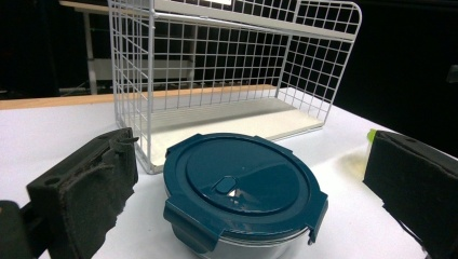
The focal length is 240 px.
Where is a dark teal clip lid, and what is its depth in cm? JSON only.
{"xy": [243, 189], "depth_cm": 20.3}
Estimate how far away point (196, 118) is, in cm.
43.8
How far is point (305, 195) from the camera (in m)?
0.211
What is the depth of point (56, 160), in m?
0.295
